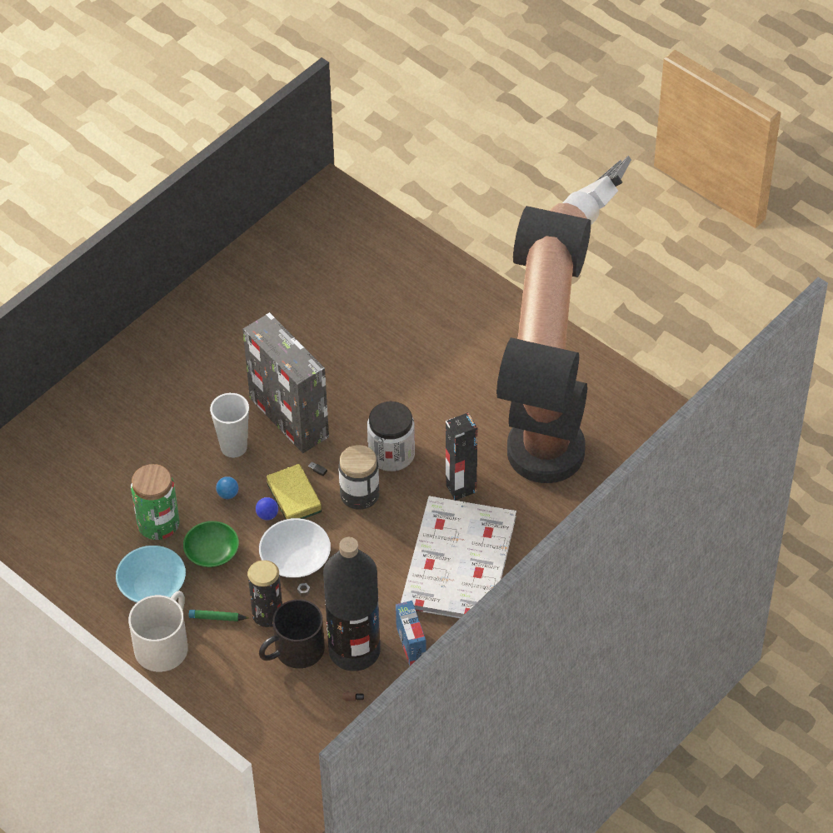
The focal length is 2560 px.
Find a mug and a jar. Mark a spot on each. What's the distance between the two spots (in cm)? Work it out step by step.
Mug: at (159, 631), depth ≈ 436.5 cm
Jar: at (359, 477), depth ≈ 444.4 cm
Difference across the image ≈ 42.8 cm
Depth difference = 444.4 − 436.5 = 7.9 cm
Distance = √(difference across the image² + depth difference²) = √(42.8² + 7.9²) = 43.5 cm
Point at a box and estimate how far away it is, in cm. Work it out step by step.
Pixel: (286, 382)
Edge pixels: (243, 337), (327, 425)
Apparent span = √((327 − 243)² + (425 − 337)²) = 122 px
Actual span ≈ 21.9 cm
Distance from the camera = focal length × actual span / apparent span = 2560 × 21.9 / 122 = 459.5 cm
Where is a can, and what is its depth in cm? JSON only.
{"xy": [264, 591], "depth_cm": 428.1}
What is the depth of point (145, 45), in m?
6.17
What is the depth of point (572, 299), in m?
5.67
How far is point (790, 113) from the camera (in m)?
6.01
